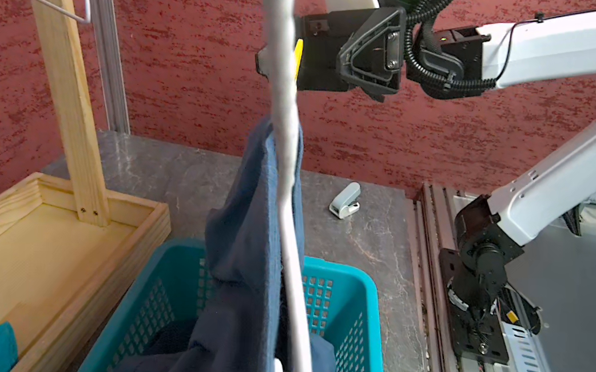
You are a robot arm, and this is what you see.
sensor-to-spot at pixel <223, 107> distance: 87.0 cm
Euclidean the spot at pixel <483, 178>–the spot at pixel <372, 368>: 59.7 cm
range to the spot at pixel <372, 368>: 36.4 cm
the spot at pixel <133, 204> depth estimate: 61.5 cm
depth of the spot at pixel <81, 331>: 45.2 cm
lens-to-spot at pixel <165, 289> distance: 45.8 cm
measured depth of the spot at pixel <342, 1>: 35.5 cm
